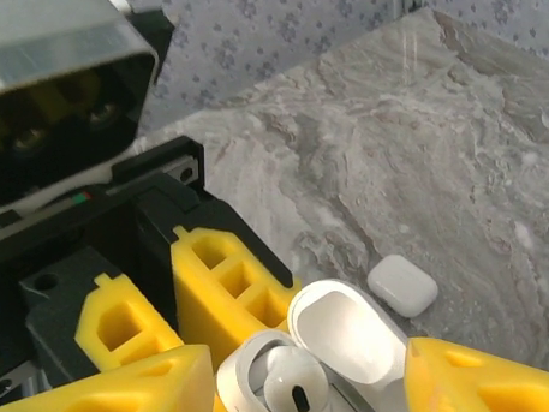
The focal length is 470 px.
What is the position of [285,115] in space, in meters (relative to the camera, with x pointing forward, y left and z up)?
(0.645, -0.016, 0.125)

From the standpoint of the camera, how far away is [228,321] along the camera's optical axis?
0.135m

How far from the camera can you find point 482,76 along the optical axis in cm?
61.5

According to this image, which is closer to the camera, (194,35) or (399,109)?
(399,109)

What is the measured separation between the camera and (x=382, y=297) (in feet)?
1.372

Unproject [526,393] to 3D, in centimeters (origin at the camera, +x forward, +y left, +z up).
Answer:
(7.0, -3.8, -2.8)

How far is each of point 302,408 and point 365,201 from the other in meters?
0.417

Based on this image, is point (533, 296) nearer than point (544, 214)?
Yes

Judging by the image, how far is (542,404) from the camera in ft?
0.226

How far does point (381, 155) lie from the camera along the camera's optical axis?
0.554m

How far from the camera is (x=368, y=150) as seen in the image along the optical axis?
566 mm

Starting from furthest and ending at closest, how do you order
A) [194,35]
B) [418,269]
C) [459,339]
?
[194,35]
[418,269]
[459,339]

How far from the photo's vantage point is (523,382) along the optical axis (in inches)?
2.76

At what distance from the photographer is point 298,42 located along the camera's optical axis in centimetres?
78.6

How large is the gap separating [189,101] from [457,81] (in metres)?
0.410

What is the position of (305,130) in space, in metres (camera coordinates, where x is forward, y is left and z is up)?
(0.616, -0.042, 0.100)

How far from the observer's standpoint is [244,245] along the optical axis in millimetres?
152

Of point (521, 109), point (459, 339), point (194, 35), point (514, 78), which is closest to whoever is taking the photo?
point (459, 339)

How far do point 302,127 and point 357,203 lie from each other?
0.520 feet

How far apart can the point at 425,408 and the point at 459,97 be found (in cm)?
58.6

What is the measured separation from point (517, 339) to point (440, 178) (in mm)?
195

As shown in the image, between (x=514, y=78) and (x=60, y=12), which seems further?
(x=514, y=78)

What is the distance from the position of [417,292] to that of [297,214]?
0.165 m
